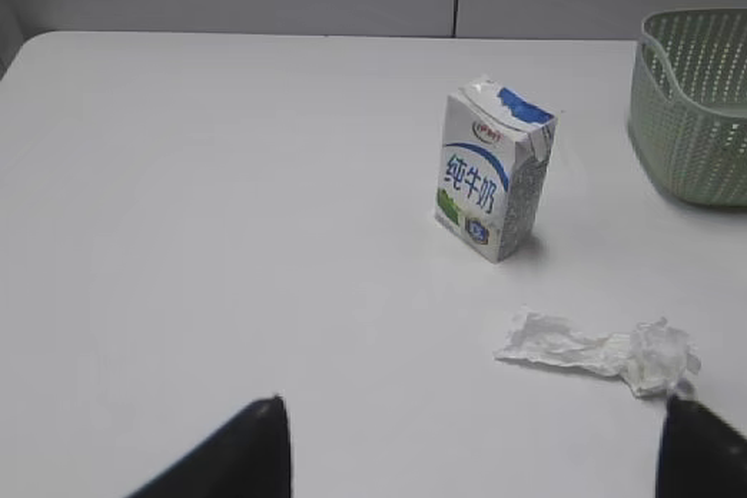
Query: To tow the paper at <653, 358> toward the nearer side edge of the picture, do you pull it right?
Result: yes
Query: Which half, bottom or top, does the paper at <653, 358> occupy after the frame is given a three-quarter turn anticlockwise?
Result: bottom
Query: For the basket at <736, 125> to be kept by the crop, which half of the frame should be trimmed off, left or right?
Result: left
